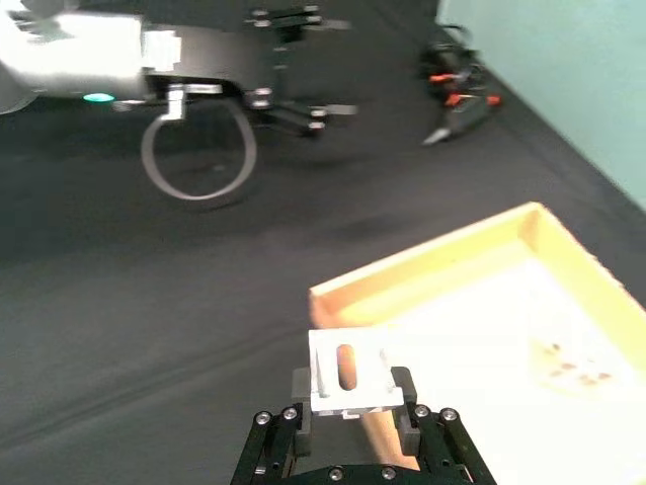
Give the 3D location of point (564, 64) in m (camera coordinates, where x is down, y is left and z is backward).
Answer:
(-0.303, -0.411, -0.674)

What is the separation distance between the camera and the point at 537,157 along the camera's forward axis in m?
0.403

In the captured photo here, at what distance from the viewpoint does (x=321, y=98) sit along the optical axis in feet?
1.450

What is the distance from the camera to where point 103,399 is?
0.848 ft

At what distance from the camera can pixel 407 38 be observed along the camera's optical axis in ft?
1.679

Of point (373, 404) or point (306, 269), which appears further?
point (306, 269)

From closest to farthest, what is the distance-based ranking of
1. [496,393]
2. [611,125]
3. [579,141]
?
[496,393] < [611,125] < [579,141]

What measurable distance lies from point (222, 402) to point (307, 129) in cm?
19.7

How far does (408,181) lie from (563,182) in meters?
0.152

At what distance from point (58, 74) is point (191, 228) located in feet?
0.463

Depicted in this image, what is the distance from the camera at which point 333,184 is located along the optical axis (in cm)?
37.3

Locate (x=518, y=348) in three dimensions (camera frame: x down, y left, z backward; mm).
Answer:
(78, -143, -289)

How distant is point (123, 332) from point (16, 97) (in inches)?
7.30

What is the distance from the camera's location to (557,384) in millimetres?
276

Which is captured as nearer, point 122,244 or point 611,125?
point 122,244

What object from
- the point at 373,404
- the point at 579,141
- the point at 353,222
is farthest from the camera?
the point at 579,141

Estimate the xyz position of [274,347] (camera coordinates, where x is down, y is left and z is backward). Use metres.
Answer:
(0.075, 0.034, -0.283)

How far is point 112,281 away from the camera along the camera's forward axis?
1.007 ft

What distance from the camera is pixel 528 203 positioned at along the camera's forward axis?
0.370 metres

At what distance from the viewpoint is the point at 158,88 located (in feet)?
0.938

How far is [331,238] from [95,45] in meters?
0.215

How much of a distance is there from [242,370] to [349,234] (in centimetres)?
14.1

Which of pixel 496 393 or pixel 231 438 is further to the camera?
pixel 496 393
